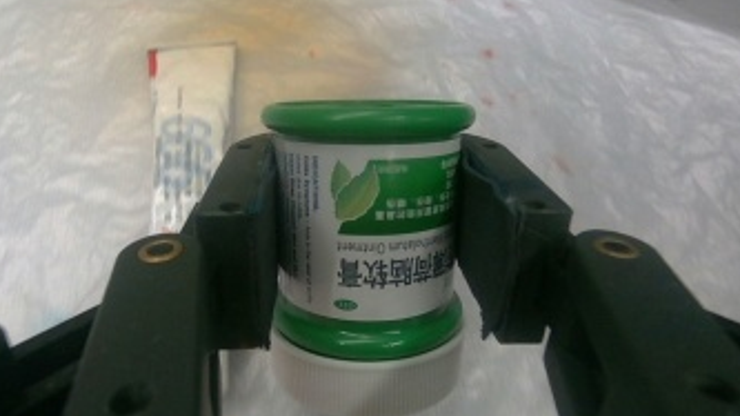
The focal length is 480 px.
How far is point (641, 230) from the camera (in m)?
0.159
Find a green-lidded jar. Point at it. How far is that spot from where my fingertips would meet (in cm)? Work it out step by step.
Where the fingertips would meet: at (359, 184), depth ≈ 10.8 cm
Green-lidded jar: at (365, 248), depth ≈ 7.5 cm
Forward = object depth − fingertip depth = 7.5 − 10.8 = -3.3 cm
Right of the fingertips ≈ 0.0 cm
Down from the fingertips ≈ 1.1 cm
Total distance = √(forward² + right² + down²) = √((-3.3)² + 0.0² + 1.1²) = 3.5 cm
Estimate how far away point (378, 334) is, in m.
0.079
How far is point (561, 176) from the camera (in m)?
0.168
